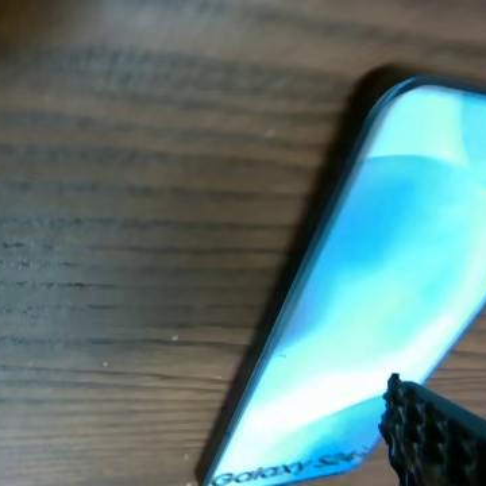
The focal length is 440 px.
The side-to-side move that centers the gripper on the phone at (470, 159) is 0.067 m to the right.
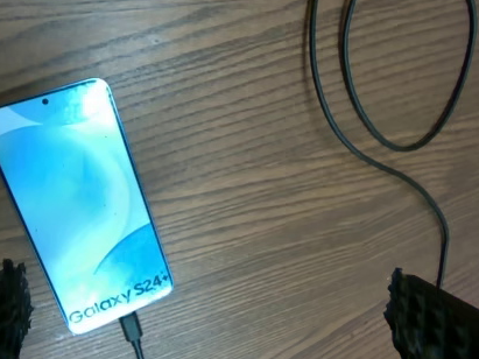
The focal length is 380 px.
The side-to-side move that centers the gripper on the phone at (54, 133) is 0.093 m to the left.
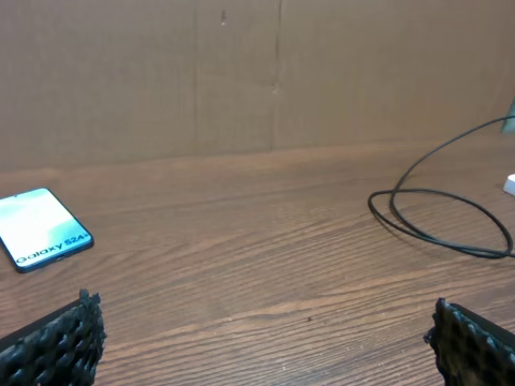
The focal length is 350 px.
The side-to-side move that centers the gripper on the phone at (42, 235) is 0.246 m to the left.
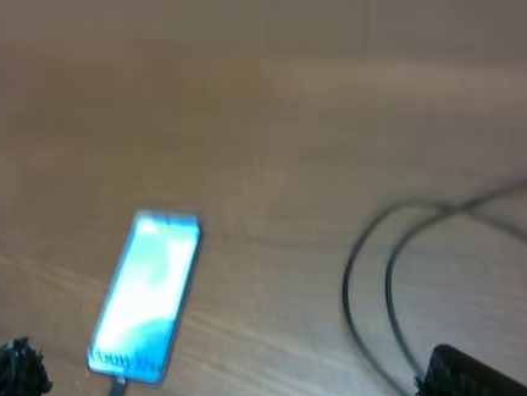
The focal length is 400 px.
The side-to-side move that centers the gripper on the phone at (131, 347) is 0.096 m to the left.
